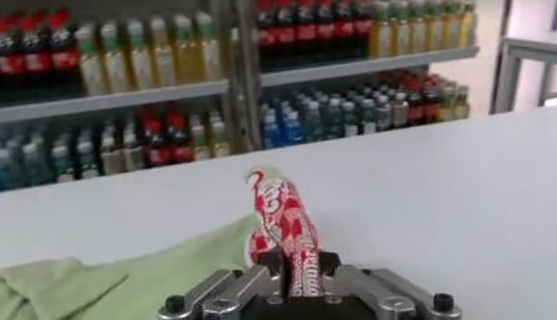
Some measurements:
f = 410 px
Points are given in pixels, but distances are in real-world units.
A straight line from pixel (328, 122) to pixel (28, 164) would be 998 millimeters long.
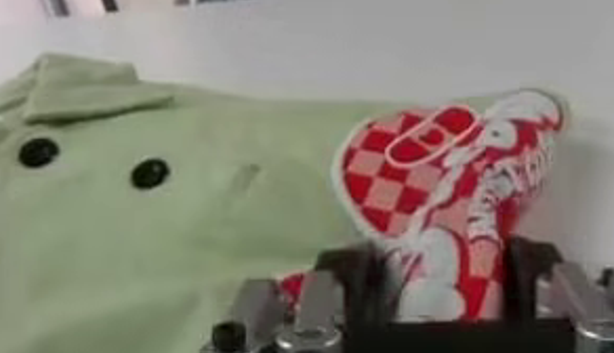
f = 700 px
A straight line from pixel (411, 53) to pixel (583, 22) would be 104 millimeters long.
